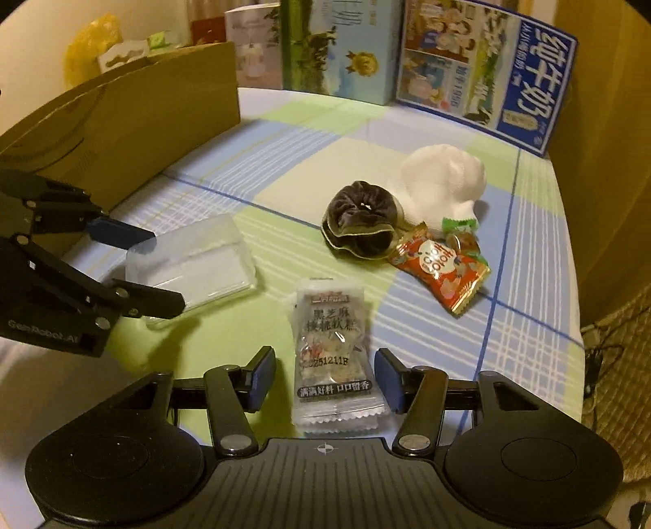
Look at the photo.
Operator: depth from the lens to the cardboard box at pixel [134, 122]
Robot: 24.2 cm
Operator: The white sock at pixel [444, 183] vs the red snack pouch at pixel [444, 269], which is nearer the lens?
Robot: The red snack pouch
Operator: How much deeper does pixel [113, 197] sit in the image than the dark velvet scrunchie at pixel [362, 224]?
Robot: 6.0 cm
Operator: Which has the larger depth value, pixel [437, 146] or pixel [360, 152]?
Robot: Pixel [360, 152]
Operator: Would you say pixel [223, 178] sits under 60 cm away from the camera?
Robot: Yes
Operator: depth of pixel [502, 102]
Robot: 35.9 cm
